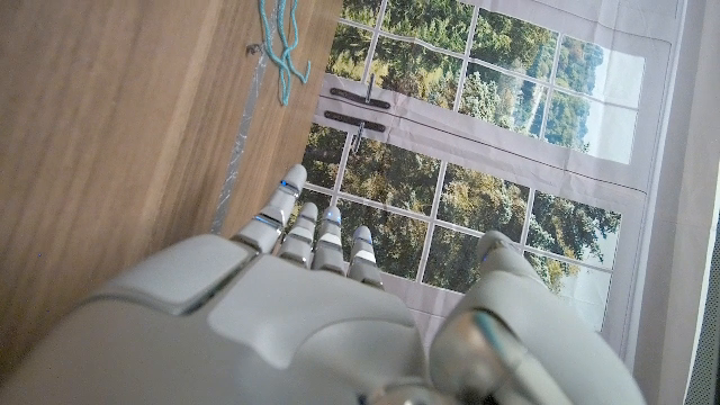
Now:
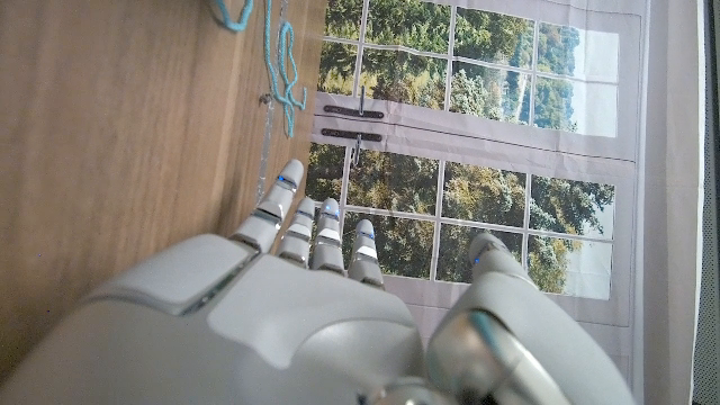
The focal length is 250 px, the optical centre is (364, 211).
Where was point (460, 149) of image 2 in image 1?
[464, 152]
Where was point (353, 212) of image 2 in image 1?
[346, 199]
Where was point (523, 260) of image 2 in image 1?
hidden
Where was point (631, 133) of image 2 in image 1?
[646, 162]
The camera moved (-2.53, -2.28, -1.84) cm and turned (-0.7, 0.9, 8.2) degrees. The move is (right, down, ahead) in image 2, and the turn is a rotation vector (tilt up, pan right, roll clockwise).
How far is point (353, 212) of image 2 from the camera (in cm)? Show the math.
In image 1: (346, 199)
Lens distortion: small
With the camera's turn undone = (346, 199) rotated by (0.7, -0.9, -8.2) degrees = (340, 199)
Parallax in x = 340 - 353 = -13 px
Pixels from centre = 340 - 364 = -24 px
Depth = (focal length · move right - pixels from centre · move ahead) / parallax = (250 · (-2.53) - (-24) · (-1.84)) / (-13) = (-632.5 - 44.16) / (-13) = -676.66 / (-13) = 52.1 cm
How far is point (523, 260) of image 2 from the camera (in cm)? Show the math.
In image 1: hidden, so can't triangulate
Depth ≈ 50.4 cm
